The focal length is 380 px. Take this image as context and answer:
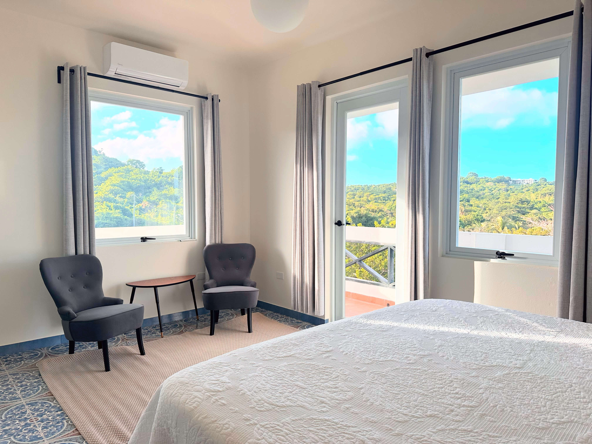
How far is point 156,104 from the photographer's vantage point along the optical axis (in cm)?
416

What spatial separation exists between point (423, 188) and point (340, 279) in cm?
144

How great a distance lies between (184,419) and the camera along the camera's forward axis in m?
1.09

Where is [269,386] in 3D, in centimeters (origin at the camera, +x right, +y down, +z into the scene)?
(-8, 50, 116)

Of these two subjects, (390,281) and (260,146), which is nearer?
(390,281)

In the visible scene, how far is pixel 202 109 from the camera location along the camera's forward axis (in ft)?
14.4

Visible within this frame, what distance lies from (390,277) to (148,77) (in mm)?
3111

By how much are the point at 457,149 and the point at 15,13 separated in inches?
152

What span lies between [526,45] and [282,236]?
294cm

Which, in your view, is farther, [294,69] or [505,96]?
[294,69]

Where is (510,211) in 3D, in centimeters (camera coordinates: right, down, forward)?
(157, -8, 278)

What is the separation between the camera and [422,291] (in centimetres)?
303

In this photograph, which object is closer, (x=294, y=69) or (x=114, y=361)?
(x=114, y=361)

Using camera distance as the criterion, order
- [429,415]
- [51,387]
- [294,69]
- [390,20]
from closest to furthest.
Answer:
[429,415]
[51,387]
[390,20]
[294,69]

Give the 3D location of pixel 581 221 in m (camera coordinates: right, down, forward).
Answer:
(1.71, 0.00, 2.26)

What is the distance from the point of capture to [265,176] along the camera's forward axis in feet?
15.4

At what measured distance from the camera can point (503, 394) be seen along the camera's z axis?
112 cm

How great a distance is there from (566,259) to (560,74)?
1223mm

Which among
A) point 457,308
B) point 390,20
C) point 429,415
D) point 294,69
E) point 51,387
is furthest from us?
point 294,69

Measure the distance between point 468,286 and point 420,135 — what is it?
123 cm

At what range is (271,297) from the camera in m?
4.68

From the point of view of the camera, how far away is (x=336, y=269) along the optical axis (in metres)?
4.03

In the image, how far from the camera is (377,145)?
12.0 ft
